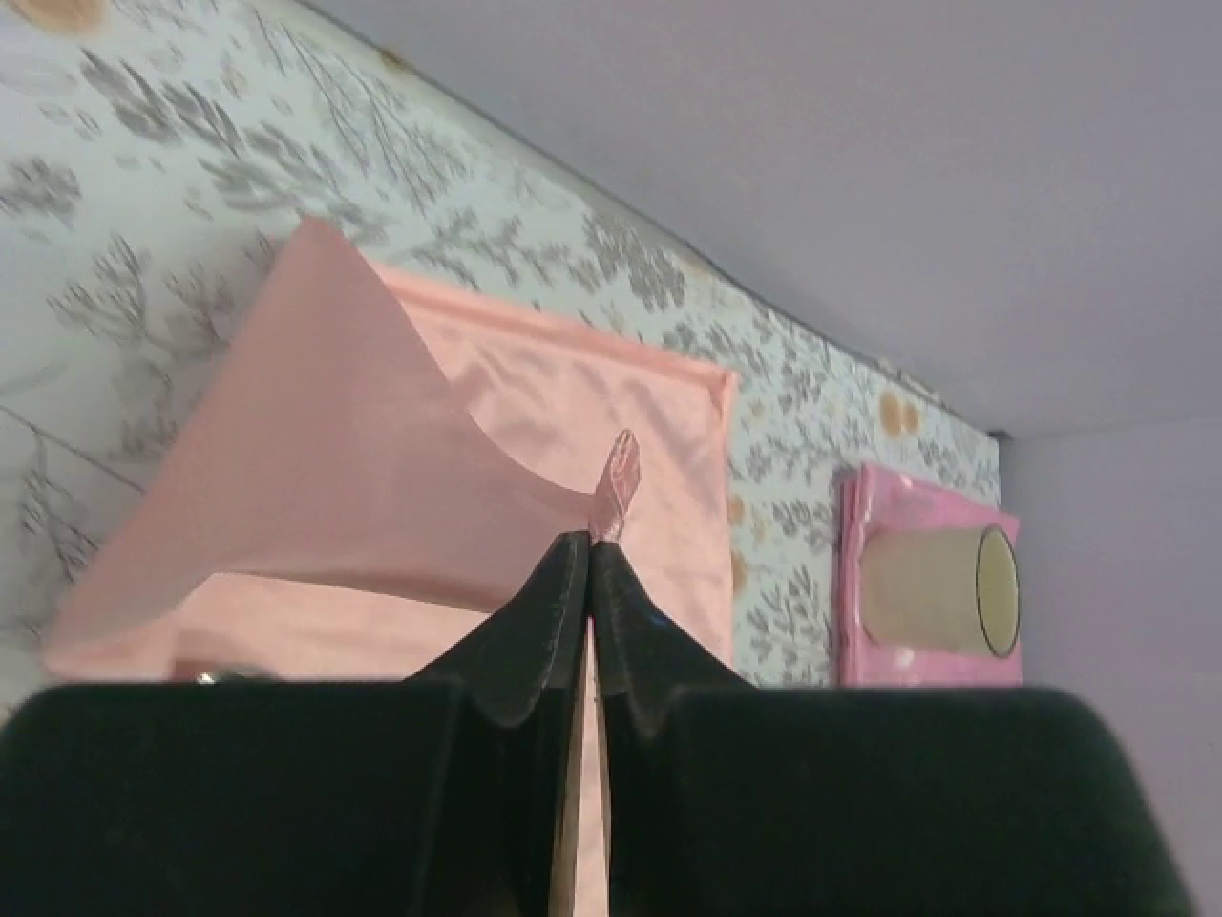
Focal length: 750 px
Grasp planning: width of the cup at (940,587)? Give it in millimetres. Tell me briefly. Just about 109 millimeters.
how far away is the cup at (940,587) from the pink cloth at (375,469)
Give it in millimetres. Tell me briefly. The distance is about 383 millimeters.
